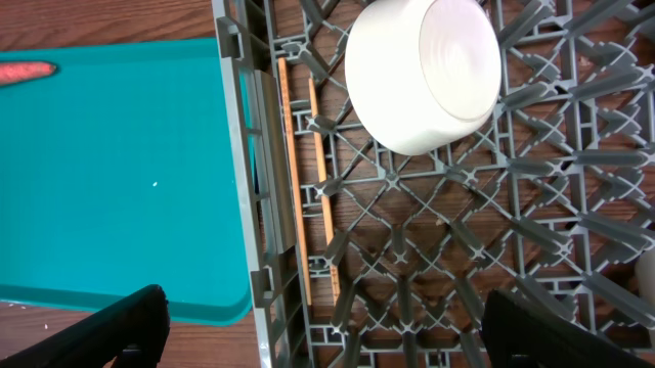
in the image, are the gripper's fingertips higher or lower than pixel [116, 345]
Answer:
In the image, the gripper's fingertips appear higher than pixel [116, 345].
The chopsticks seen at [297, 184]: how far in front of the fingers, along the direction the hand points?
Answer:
220 mm or so.
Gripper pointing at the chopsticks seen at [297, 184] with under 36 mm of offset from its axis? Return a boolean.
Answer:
false
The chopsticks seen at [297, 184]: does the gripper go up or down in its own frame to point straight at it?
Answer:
It's down in the gripper's frame.
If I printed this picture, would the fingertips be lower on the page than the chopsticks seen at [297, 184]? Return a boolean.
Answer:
True.
